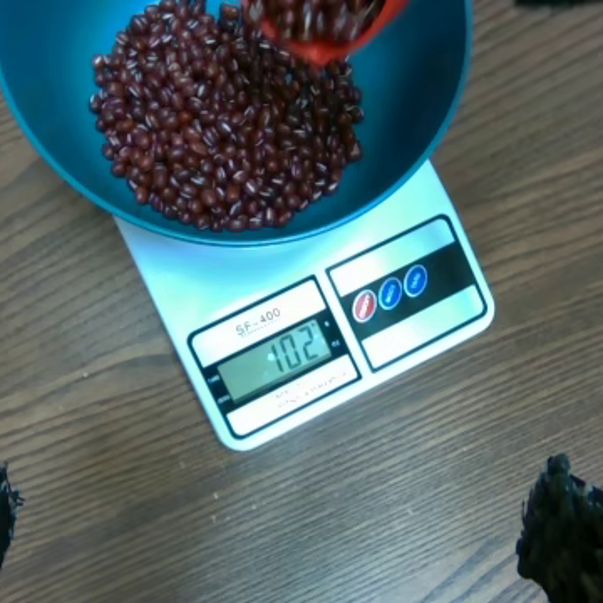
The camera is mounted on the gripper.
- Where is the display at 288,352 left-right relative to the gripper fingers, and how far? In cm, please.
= right by 0.6
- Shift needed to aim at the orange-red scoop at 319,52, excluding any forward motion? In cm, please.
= right by 1.3 and up by 6.8
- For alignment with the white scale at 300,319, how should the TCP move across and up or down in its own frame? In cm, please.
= right by 1.1 and down by 4.9
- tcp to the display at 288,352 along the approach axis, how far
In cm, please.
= 15.2
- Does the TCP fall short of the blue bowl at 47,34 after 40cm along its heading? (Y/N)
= N.
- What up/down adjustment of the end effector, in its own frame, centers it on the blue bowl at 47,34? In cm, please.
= up by 7.4
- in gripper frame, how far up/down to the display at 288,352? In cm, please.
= down by 6.3
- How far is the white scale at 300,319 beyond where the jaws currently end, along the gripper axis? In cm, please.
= 16.0
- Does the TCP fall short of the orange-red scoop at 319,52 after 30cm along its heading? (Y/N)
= N.
